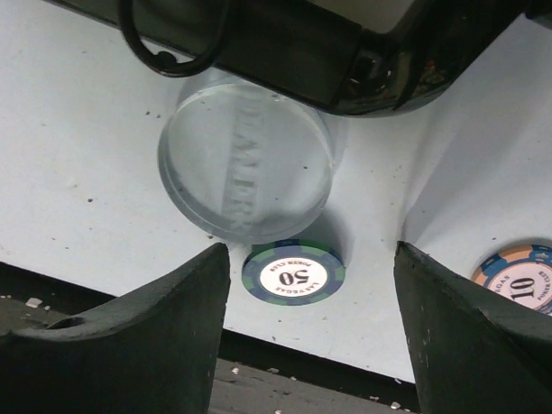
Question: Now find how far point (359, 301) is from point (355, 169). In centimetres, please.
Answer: ~6.2cm

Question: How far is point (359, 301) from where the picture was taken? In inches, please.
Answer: Somewhere near 6.4in.

